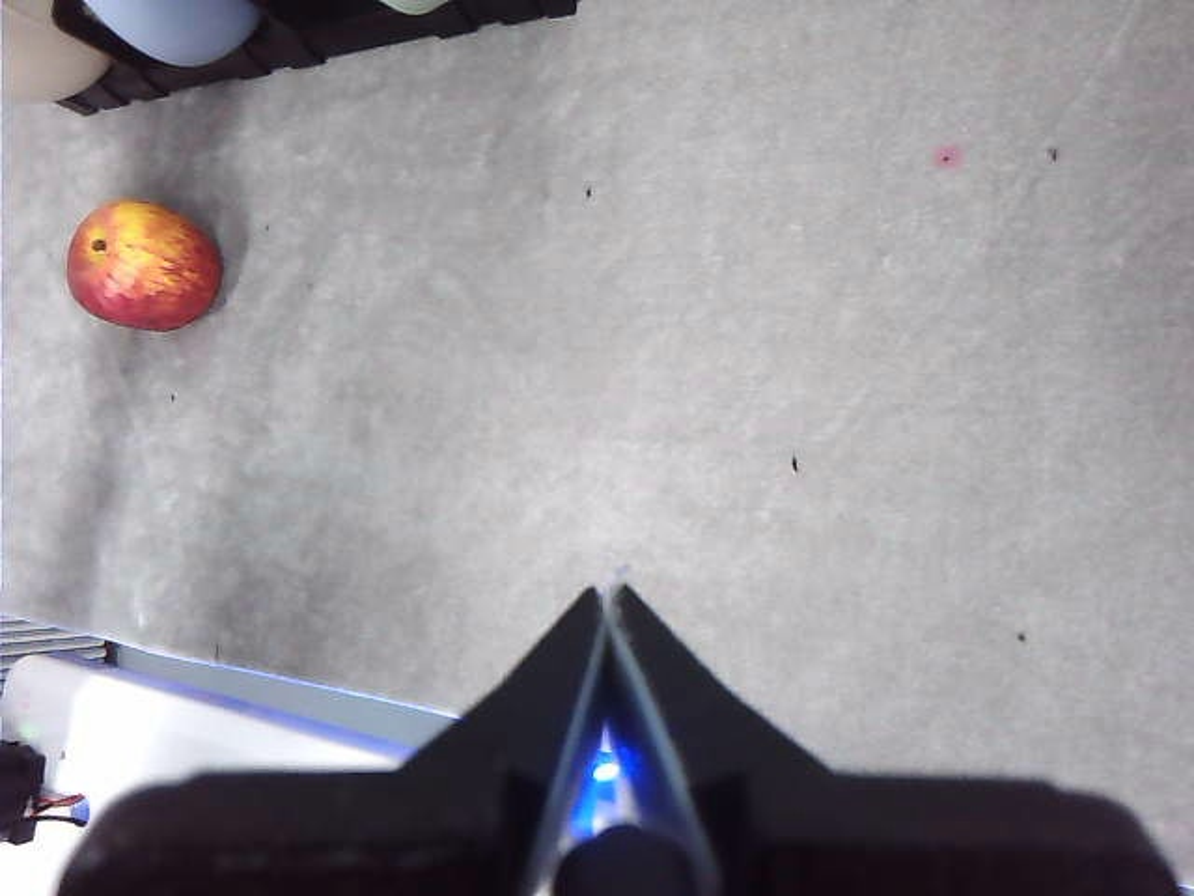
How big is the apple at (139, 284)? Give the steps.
Actual span: about 7.2 cm
Endpoints: (129, 328), (160, 204)
Span in pixels = sqrt((160 - 129)^2 + (328 - 204)^2) = 128 px
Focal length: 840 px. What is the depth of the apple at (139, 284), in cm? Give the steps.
Distance from the camera = focal length * actual span / span in pixels = 840 * 7.2 / 128 = 47.2 cm
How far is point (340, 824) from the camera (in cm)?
5.3
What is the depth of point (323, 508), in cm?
46.0
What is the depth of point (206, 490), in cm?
50.2
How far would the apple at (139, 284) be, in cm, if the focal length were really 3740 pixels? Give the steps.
Distance from the camera = focal length * actual span / span in pixels = 3740 * 7.2 / 128 = 210.4 cm
